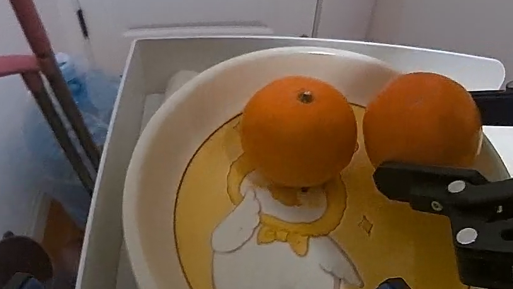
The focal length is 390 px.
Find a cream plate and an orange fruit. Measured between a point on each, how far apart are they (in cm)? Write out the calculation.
Cream plate: at (256, 277), depth ≈ 16.8 cm
Orange fruit: at (299, 123), depth ≈ 16.7 cm
Gap in the image plane ≈ 7.1 cm
Depth gap = 16.8 − 16.7 = 0.1 cm
Total distance = √(gap in the image plane² + depth gap²) = √(7.1² + 0.1²) = 7.1 cm
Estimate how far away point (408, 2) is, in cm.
86.3
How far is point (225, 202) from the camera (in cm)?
19.1
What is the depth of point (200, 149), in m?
0.207
